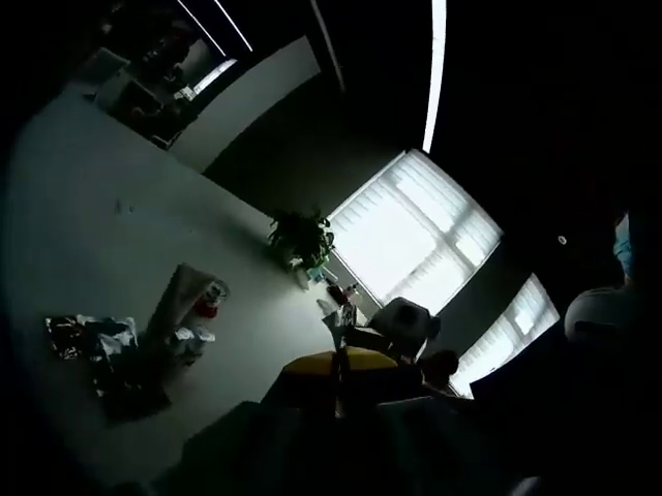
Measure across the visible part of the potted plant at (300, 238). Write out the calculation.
Actual size ≈ 34.2 cm
Endpoints: (278, 256), (325, 218)
Size in pixels = √((325 - 278)² + (256 - 218)²) = 60 px
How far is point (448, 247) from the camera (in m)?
2.381
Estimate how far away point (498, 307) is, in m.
2.050
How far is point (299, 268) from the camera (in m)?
1.195
